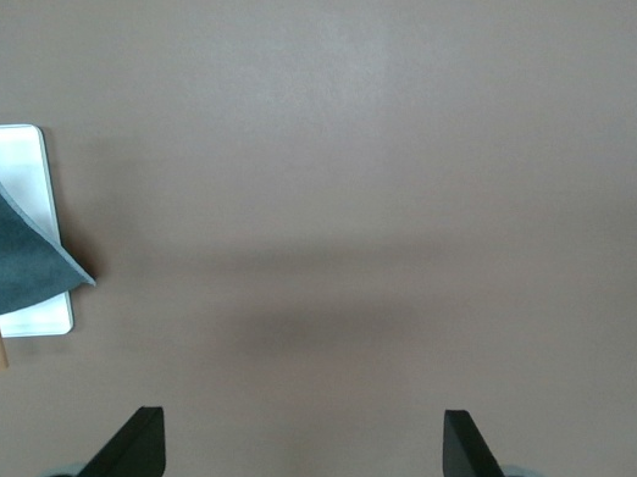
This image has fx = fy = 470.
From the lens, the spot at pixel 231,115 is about 52.4 cm away.
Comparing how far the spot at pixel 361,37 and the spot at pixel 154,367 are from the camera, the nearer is the spot at pixel 361,37.
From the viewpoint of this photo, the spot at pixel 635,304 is 56.5 cm away.
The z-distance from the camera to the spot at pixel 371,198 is 54.1 cm.
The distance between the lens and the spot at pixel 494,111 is 52.0 cm.
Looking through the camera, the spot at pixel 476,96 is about 51.7 cm away.
